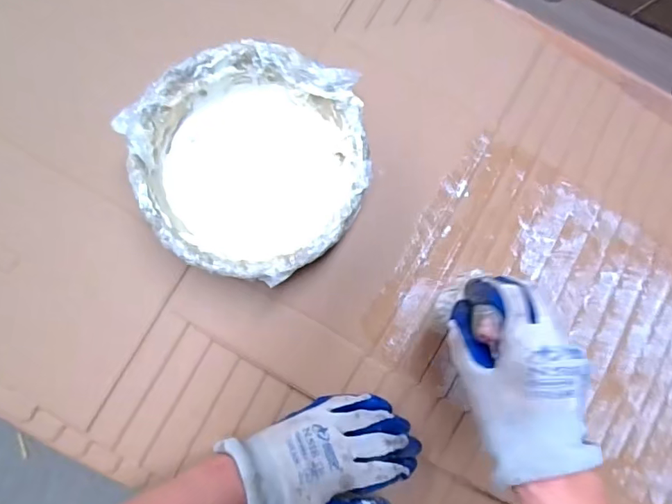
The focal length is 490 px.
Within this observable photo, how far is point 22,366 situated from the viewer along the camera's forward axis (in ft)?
1.429

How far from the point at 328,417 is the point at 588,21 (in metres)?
1.434

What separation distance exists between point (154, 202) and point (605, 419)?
19.12 inches

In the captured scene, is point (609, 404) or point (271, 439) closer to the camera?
point (271, 439)

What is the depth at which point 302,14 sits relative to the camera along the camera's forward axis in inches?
20.09

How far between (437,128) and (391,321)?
19.2cm

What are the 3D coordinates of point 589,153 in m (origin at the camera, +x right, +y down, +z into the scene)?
(0.263, -0.103, 0.536)

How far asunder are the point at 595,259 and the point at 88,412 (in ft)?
1.691

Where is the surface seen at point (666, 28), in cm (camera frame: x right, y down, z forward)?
(85.5, -58.0, 134.9)

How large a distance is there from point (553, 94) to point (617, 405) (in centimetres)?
32.5

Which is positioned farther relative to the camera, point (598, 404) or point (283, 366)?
point (598, 404)

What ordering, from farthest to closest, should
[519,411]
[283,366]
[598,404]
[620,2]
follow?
[620,2] > [598,404] > [283,366] > [519,411]

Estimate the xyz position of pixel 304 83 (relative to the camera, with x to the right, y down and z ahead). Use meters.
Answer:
(-0.028, -0.146, 0.426)

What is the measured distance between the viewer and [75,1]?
48.2cm

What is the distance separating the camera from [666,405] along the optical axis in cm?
54.2

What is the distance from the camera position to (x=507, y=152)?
0.507 metres

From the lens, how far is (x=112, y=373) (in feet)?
1.439

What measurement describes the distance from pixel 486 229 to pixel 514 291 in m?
0.163

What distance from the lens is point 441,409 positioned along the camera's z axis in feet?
1.595

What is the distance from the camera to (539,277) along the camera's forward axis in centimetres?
50.8

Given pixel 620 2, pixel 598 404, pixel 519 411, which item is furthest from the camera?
pixel 620 2

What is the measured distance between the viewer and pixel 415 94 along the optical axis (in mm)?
488

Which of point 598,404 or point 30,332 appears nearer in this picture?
point 30,332
